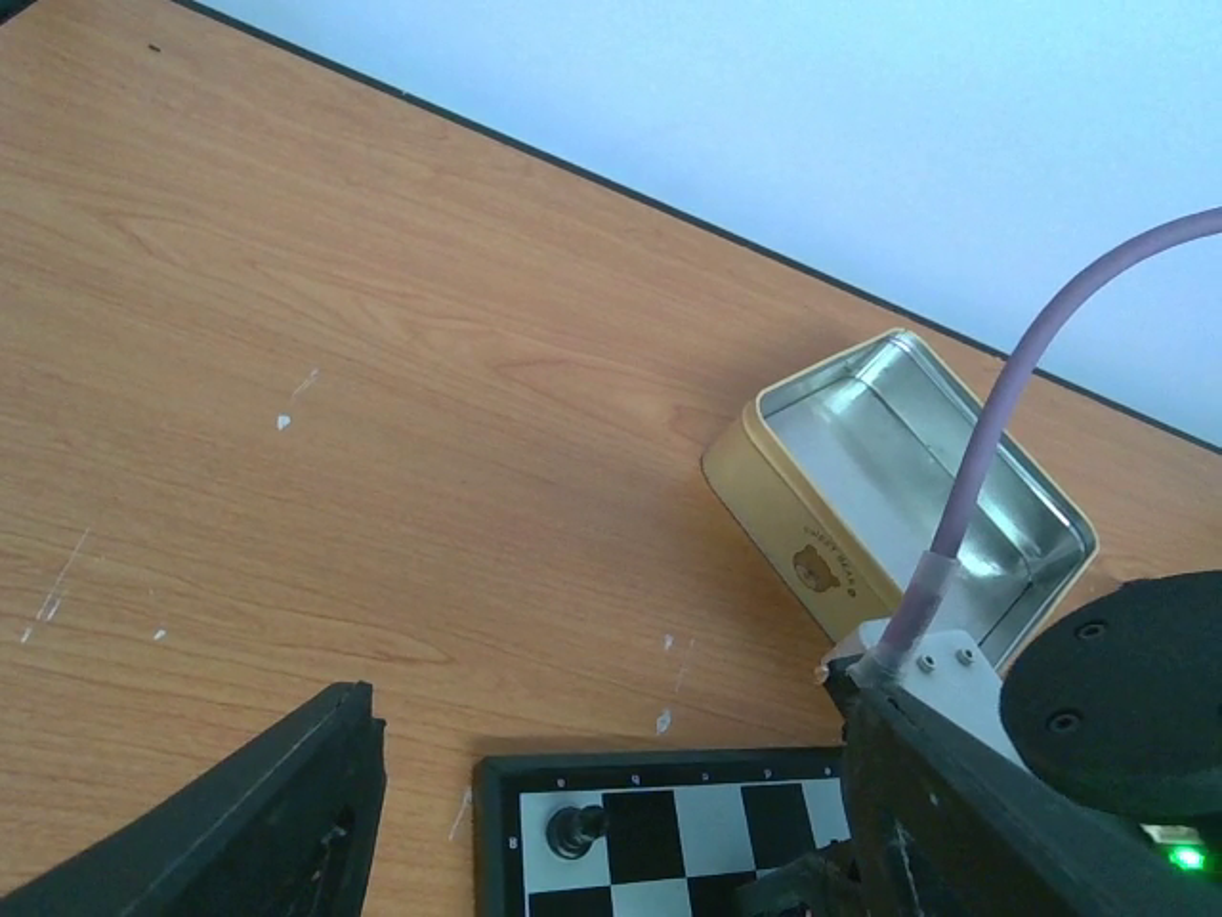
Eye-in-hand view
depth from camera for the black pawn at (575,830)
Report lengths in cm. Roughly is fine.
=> Roughly 27cm
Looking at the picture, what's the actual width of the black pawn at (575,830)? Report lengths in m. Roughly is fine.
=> Roughly 0.02m
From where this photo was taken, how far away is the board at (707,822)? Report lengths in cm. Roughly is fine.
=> Roughly 30cm
